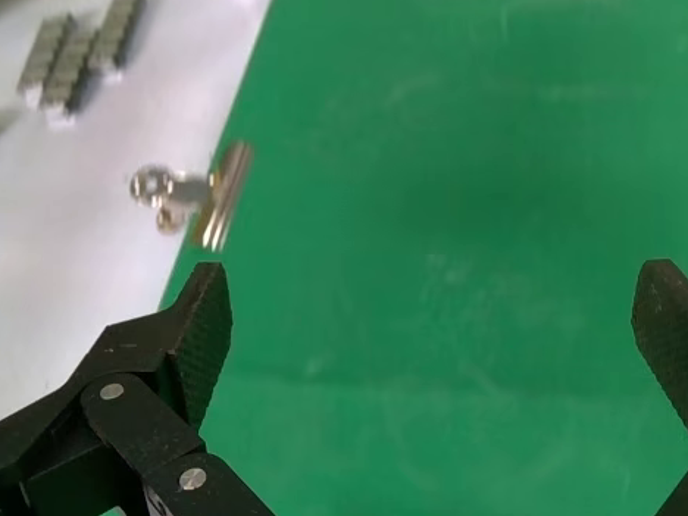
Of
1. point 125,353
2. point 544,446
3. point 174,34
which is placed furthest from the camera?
point 174,34

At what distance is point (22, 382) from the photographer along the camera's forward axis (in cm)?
44.1

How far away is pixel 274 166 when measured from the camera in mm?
401

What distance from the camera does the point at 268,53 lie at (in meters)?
0.46

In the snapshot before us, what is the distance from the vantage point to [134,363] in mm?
118

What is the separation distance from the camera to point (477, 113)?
395 millimetres

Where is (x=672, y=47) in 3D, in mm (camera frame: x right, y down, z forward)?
(213, -136, 395)

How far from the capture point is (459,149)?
0.38 m

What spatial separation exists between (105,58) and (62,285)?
23.3 cm

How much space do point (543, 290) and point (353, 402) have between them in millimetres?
114

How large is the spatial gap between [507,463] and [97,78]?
50.7 centimetres

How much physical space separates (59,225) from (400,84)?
11.73 inches

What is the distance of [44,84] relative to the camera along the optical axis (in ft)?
1.97

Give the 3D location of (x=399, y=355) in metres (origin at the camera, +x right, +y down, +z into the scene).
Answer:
(0.029, 0.049, 0.322)

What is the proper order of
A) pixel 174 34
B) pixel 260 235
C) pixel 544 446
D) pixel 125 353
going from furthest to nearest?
pixel 174 34
pixel 260 235
pixel 544 446
pixel 125 353

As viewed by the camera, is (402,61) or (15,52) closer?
(402,61)

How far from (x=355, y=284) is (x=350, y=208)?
5.1 cm

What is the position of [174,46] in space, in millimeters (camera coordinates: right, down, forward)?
(-159, -201, 597)

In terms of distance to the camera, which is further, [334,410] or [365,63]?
[365,63]

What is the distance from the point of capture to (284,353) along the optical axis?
33.5cm

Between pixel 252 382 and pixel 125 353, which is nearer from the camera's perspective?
pixel 125 353

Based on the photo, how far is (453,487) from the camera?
286 millimetres

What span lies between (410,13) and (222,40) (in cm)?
21.1
